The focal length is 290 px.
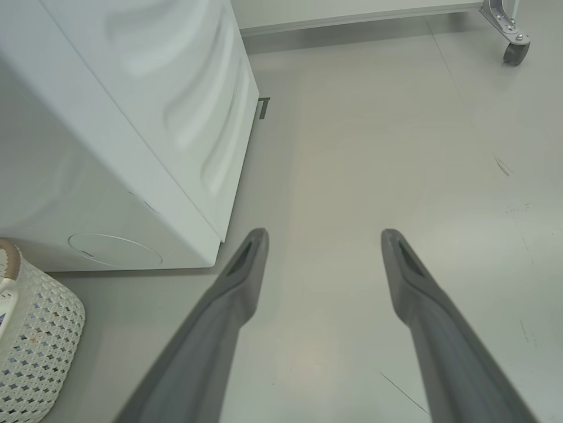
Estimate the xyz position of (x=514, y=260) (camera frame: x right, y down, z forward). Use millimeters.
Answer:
(320, 66, 362)

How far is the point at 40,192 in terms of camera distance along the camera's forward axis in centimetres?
30.1

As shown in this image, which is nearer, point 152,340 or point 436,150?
point 152,340

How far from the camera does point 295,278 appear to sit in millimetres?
436

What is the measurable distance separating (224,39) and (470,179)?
1.609 ft

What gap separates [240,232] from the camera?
0.506 meters

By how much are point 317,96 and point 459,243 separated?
508 mm

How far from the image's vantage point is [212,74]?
481 millimetres

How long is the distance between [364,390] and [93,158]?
14.63 inches

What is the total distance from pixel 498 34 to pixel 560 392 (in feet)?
2.916

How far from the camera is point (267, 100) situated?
0.781 m

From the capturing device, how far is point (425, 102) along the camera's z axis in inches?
24.76

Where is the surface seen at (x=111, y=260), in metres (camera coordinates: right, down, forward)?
(-0.226, 0.066, 0.402)

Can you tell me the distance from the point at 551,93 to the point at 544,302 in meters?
0.498

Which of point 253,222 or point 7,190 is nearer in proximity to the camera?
point 7,190

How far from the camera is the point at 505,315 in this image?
322 millimetres

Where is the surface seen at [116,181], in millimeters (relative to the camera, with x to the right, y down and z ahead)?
(-149, -26, 279)

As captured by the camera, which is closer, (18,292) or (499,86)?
(18,292)

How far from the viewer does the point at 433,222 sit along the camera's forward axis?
43.1cm

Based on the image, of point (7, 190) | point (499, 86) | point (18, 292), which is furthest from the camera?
point (499, 86)

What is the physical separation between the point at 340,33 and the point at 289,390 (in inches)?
40.50

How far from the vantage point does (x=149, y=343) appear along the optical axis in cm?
41.8

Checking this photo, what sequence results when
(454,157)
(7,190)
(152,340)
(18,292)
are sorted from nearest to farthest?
(7,190)
(18,292)
(152,340)
(454,157)
